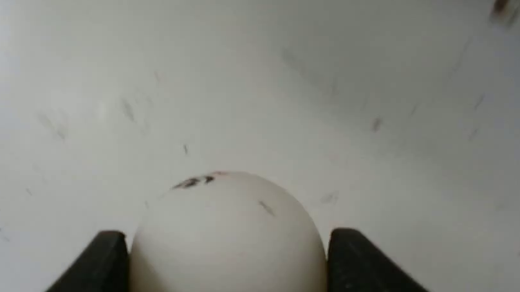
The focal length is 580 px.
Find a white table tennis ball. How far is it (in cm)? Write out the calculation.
Pixel: (228, 262)
Edge pixels: (130, 258), (324, 258)
Apparent size = 324 - 130 = 194 px
Actual size ~ 3.7 cm
Depth = focal length * actual size / apparent size = 580 * 3.7 / 194 = 11.1 cm
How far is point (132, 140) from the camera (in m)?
0.187
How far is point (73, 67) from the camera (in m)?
0.190
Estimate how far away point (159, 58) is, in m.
0.184
